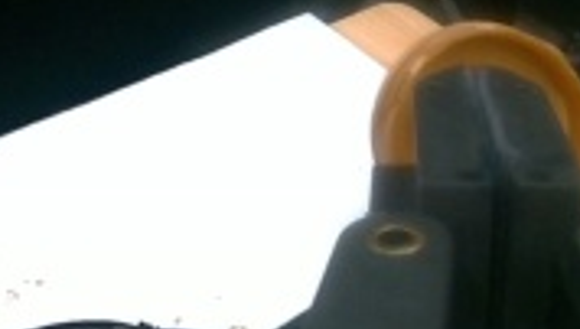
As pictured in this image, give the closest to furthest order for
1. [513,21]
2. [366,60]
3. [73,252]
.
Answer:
[73,252]
[366,60]
[513,21]

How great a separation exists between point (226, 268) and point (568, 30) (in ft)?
4.363

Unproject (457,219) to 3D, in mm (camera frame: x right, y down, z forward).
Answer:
(19, 6, 79)

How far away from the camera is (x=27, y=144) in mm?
491

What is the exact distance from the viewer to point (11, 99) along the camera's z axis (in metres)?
1.073

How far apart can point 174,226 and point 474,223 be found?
1.211 feet

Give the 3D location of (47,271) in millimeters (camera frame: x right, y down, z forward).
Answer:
(-128, 57, 418)

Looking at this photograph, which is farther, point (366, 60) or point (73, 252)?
point (366, 60)

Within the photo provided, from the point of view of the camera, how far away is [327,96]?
1.698 ft

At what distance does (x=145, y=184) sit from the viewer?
462 mm

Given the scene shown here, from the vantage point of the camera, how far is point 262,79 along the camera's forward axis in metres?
0.532

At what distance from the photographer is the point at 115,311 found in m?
0.399

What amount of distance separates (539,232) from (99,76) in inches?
43.93

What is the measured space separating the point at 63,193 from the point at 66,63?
2.217 feet

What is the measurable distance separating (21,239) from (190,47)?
810 millimetres

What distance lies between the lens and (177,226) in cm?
43.7

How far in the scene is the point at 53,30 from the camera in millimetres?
1045

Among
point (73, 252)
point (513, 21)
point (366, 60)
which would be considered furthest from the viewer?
point (513, 21)

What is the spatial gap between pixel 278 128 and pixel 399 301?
434mm

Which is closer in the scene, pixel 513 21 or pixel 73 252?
pixel 73 252

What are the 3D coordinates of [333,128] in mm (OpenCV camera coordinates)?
(32, -25, 492)

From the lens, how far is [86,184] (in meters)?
0.464
